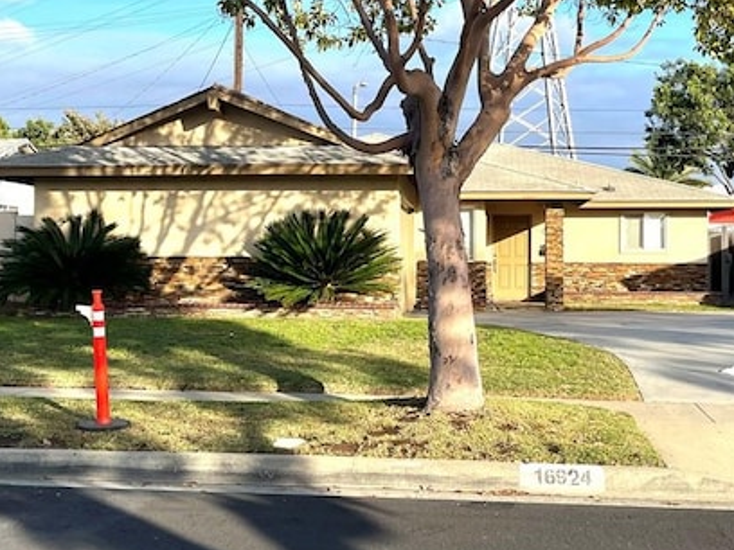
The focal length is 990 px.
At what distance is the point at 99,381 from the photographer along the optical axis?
851cm

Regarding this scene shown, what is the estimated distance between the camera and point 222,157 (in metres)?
18.0

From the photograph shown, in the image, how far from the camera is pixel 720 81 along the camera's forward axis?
42.6 m

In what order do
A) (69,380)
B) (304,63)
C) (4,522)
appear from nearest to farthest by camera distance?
(4,522) → (304,63) → (69,380)

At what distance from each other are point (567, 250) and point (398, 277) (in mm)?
10178

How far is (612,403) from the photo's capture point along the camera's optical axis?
10003mm

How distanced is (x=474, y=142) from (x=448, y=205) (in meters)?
0.60

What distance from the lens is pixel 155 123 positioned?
19.1 meters

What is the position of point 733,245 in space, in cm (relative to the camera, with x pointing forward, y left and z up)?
(2676, -975, 80)

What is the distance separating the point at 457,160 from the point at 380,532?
145 inches

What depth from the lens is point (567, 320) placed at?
18.4 m

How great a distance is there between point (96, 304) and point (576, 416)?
435cm

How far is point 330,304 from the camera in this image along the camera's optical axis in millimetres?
17140

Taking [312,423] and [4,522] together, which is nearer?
[4,522]

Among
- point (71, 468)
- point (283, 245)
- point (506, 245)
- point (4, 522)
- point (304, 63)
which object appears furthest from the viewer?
point (506, 245)

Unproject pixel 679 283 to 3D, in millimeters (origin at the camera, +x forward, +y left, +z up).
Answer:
(26473, -8223, -206)

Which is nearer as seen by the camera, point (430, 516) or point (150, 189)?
point (430, 516)

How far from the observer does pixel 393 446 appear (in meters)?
7.84

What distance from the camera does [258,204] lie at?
59.6 ft

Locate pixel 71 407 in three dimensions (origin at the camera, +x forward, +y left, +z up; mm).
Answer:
(9594, 2862, -1277)

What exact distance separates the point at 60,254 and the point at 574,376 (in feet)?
31.6

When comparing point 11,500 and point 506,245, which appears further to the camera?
point 506,245

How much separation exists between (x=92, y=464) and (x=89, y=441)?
54 centimetres
